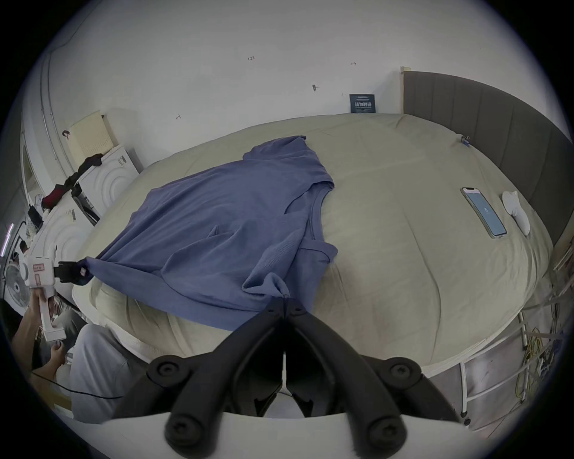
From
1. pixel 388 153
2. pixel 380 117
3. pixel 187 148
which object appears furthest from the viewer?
pixel 187 148

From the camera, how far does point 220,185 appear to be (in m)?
0.413

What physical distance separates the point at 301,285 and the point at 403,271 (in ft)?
0.434

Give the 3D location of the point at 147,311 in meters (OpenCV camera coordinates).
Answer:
(-0.243, 0.142, 0.207)

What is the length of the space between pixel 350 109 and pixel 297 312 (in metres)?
1.222

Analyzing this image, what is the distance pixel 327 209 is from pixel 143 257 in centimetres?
37.7

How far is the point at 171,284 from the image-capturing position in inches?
8.13

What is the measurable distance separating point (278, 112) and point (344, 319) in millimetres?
1168

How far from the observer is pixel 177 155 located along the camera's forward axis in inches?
35.95

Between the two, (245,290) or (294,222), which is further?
(294,222)

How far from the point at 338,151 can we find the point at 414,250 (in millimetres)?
339

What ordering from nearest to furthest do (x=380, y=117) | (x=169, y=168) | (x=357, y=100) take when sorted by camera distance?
(x=380, y=117) < (x=169, y=168) < (x=357, y=100)

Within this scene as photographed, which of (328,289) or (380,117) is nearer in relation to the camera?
(328,289)

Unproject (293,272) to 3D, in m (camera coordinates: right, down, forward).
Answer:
(0.008, 0.050, 0.198)

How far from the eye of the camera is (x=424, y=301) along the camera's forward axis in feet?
0.484

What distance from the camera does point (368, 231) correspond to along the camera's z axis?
9.23 inches

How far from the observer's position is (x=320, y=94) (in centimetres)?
83.6

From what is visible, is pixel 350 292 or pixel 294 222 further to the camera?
pixel 294 222

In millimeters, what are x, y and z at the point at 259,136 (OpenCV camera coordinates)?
(-124, -416, 679)

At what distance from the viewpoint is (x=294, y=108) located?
2.994 ft

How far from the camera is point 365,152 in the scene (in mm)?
396

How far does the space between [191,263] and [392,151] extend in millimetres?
542

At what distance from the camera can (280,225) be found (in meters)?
0.260
